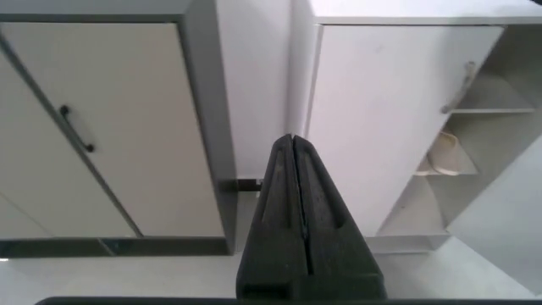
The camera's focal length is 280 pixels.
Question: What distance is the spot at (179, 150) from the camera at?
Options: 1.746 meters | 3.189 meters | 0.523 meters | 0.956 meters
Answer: 0.523 meters

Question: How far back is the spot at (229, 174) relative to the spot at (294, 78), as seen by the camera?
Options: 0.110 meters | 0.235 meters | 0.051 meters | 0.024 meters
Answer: 0.235 meters

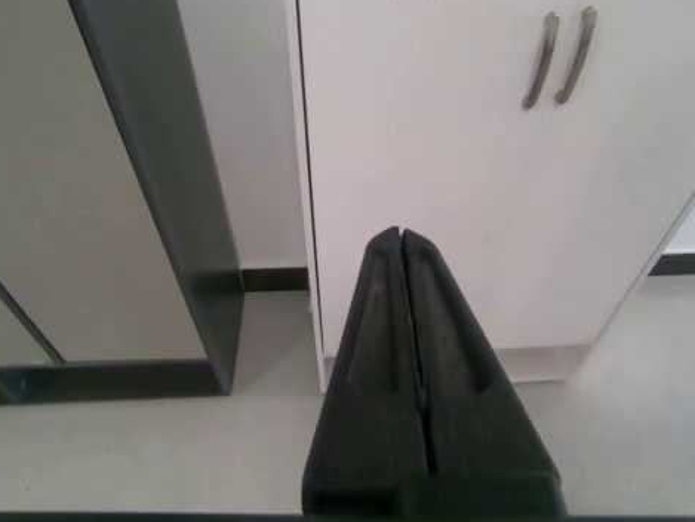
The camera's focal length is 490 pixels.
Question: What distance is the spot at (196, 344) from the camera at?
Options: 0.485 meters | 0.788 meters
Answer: 0.788 meters

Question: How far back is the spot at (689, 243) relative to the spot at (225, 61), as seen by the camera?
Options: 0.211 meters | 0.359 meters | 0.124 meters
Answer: 0.359 meters

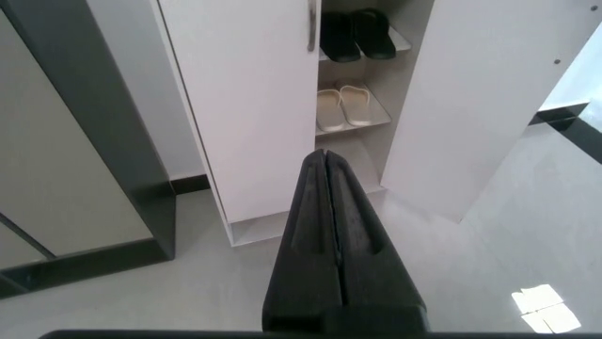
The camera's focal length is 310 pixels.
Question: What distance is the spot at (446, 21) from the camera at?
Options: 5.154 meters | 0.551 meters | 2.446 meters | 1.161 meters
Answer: 0.551 meters

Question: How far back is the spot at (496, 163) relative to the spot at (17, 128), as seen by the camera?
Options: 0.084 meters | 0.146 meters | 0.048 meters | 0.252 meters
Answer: 0.146 meters

